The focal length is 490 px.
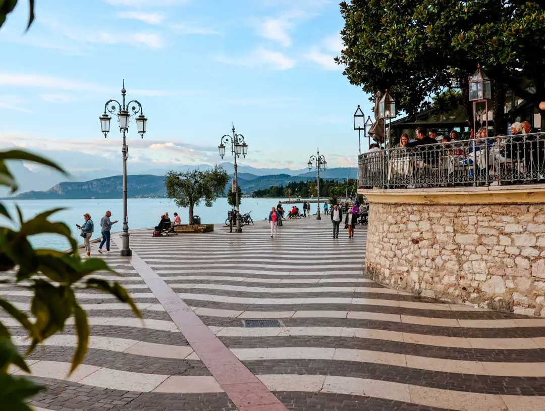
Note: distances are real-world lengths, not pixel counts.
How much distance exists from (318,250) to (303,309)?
9968mm

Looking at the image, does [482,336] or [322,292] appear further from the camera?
[322,292]

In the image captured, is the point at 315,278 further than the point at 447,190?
Yes

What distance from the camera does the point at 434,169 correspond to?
1108 cm

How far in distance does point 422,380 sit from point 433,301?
15.7 feet

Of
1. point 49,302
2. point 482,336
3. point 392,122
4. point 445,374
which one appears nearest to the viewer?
point 49,302

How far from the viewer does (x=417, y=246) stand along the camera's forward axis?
37.2 feet

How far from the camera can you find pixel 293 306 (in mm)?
10039

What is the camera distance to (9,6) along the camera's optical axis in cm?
99

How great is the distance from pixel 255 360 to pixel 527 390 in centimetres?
341

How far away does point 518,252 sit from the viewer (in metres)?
9.52

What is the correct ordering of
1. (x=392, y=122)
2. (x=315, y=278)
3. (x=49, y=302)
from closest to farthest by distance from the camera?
(x=49, y=302) → (x=315, y=278) → (x=392, y=122)

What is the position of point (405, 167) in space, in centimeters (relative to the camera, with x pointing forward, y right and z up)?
(1196, 324, 92)

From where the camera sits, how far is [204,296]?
11156 millimetres

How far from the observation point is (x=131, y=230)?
110 feet

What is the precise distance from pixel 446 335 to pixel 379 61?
773 cm

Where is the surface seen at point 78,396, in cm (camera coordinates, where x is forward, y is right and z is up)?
(557, -220, -217)

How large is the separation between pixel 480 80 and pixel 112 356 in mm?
9948

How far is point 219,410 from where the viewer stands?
5.18 metres

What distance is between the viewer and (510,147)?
33.8 feet

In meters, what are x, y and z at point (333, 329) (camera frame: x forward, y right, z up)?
(8.27, 1.03, -2.09)

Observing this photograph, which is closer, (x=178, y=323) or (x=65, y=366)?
(x=65, y=366)

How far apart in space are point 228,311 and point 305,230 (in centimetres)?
2175
